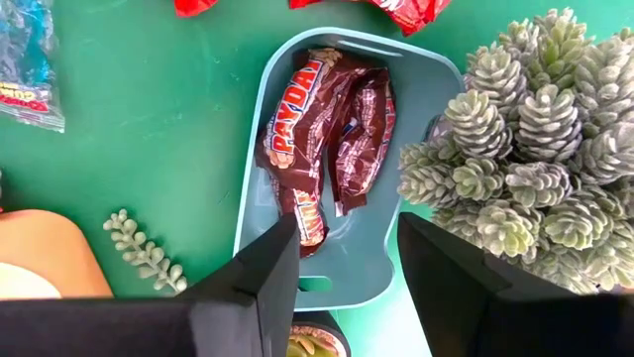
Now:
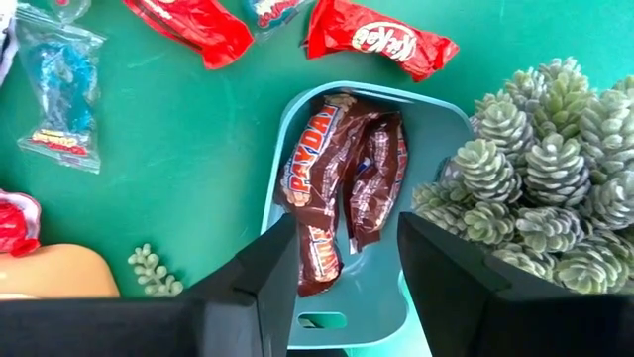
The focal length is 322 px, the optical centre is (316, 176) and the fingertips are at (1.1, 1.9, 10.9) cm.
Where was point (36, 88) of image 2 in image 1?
out of view
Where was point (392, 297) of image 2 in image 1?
[378, 260]
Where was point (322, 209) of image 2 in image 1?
[306, 171]
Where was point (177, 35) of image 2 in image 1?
out of view
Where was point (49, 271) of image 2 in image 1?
[17, 238]
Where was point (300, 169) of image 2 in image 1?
[283, 128]
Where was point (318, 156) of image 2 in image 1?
[302, 114]
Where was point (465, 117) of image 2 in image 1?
[456, 71]
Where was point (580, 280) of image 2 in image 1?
[566, 233]
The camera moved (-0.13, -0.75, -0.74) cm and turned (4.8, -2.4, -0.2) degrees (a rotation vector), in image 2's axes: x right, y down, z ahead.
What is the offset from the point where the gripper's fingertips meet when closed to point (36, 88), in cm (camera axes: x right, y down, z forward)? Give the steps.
In image 1: out of view, so can't triangulate
Depth by eye: about 15.5 cm
Right of the camera: about -13.7 cm
Down from the camera: about -4.3 cm
Offset = (right, down, depth) - fingertips = (-13.7, -4.3, 15.5) - (1.1, 1.9, 10.9) = (-14.8, -6.2, 4.6) cm
Would the fingertips close on that exact spot? no
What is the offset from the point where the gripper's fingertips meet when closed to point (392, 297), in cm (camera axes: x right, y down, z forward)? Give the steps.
In image 1: (378, 260)
Lens distortion: small
Without the rotation = (378, 260) rotated by (-4.8, 2.4, 0.2) degrees = (394, 291)
Parallax in y = 291 - 297 = -6 px, too small to triangulate
Depth by eye: about 22.1 cm
Right of the camera = (x - centre x) * depth / focal length = (392 - 316) * 22.1 / 322 = 5.2 cm
Down from the camera = (y - centre y) * depth / focal length = (297 - 176) * 22.1 / 322 = 8.3 cm
Offset = (right, down, depth) - fingertips = (5.2, 8.3, 22.1) - (1.1, 1.9, 10.9) = (4.1, 6.4, 11.2) cm
Would the fingertips close on that exact spot? no
